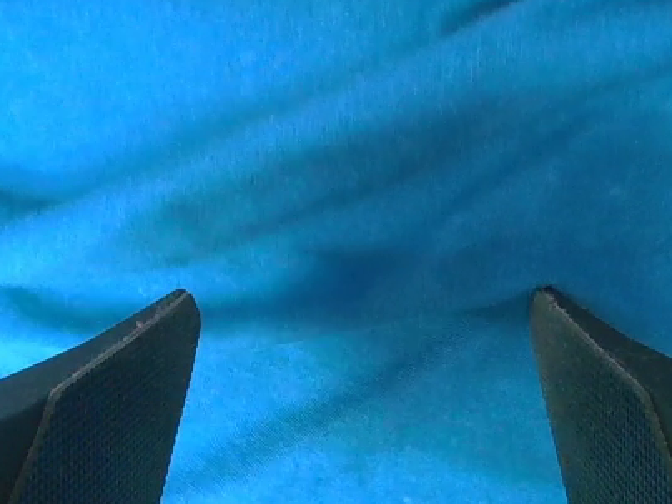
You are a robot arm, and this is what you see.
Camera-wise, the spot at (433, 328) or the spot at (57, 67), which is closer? The spot at (433, 328).
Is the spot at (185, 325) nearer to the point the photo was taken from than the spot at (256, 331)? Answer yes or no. yes
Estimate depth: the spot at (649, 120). Around 4.9 inches.
